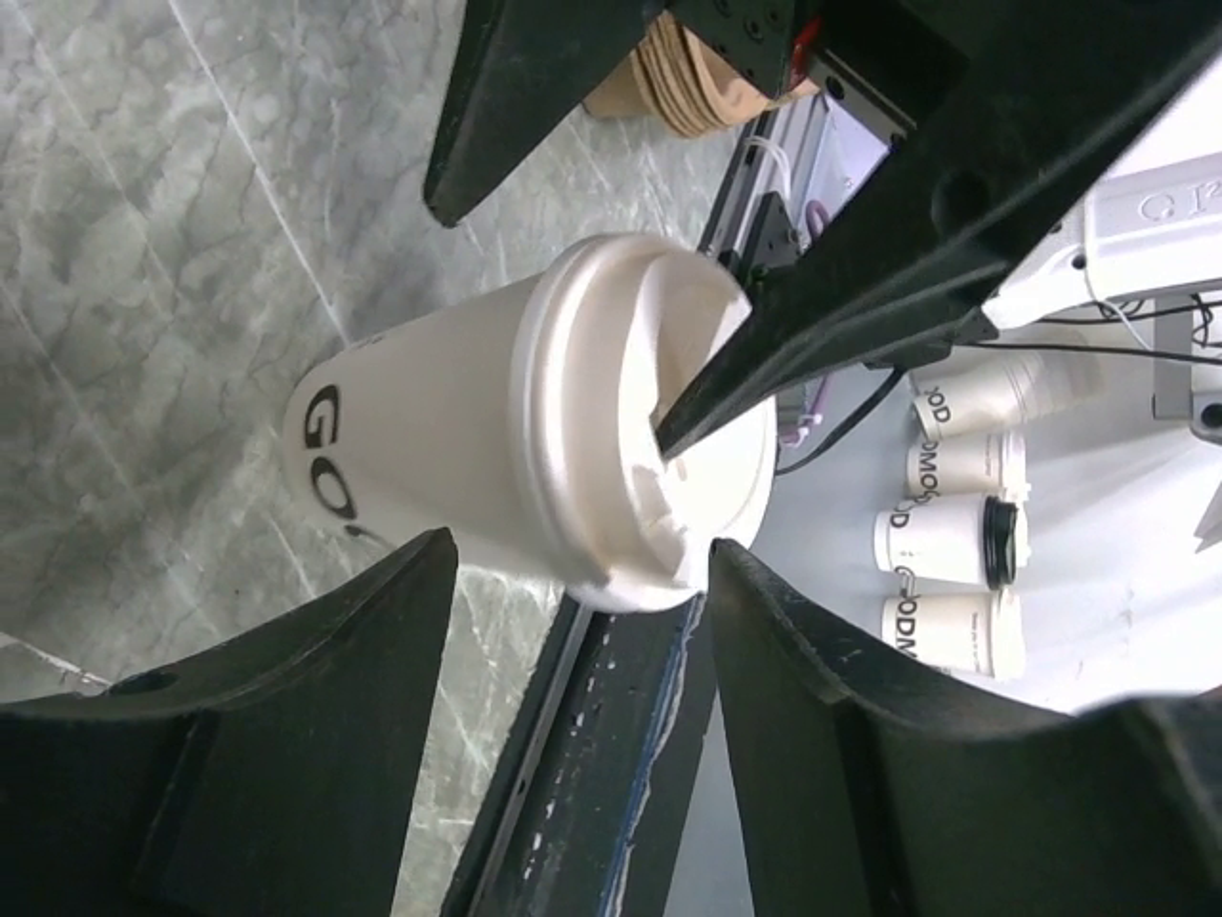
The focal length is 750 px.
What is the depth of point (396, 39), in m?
0.261
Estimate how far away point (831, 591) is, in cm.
62.6
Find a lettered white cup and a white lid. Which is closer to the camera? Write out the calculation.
Lettered white cup: at (969, 631), depth ≈ 70.6 cm
White lid: at (631, 314), depth ≈ 15.1 cm
Comparison: 15.1 < 70.6
Closer to the camera: white lid
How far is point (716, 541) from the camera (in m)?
0.141
